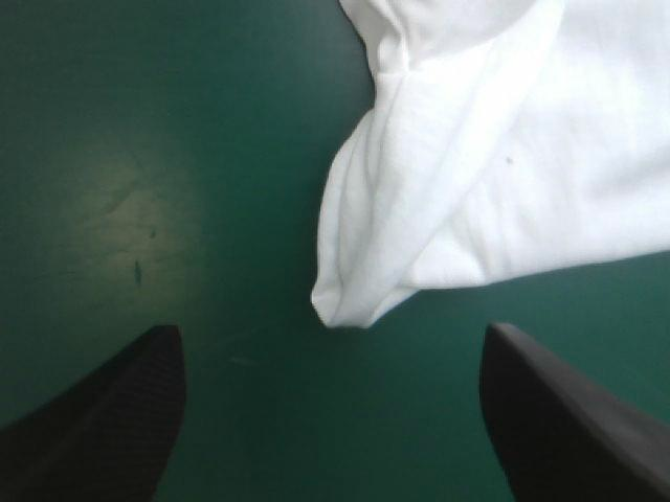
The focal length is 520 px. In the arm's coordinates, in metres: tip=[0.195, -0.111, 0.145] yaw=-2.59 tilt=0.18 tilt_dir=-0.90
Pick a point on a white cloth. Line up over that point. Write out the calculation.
White cloth: pixel (508, 156)
Where the gripper would land: (338, 297)
Gap right in the image ~ 0.057 m
Gap up in the image ~ 0.043 m
Image right, in the arm's axes = (cos(yaw), sin(yaw)) = (cos(-2.59), sin(-2.59)) = (-0.852, -0.524)
Image up, in the arm's axes = (-sin(yaw), cos(yaw)) = (0.524, -0.852)
Move = gap right * image right + gap up * image up = 0.057 * (-0.852, -0.524) + 0.043 * (0.524, -0.852) = (-0.026, -0.067) m
Goal = tip + move = (0.195, -0.111) + (-0.026, -0.067) = (0.169, -0.178) m
Distance to move = sqrt((-0.026)**2 + (-0.067)**2) = 0.072 m
Lined up to begin with (within 0.02 m)? 0.072 >= 0.02, so no
